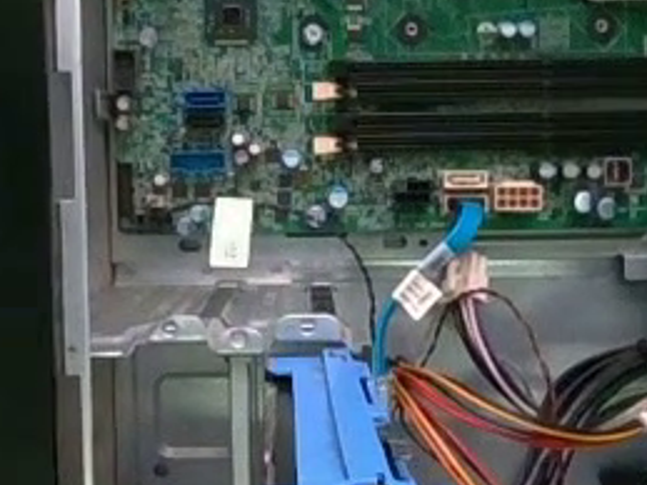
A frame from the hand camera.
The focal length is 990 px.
Given the spot at (178, 318) and the spot at (323, 181), return the one farther from the camera.
=> spot at (323, 181)
please estimate depth for the spot at (340, 81)
Use mm. Number only.
=> 382
How far is the spot at (510, 238) from me, looking through this camera (mm)? Number only.
=> 409
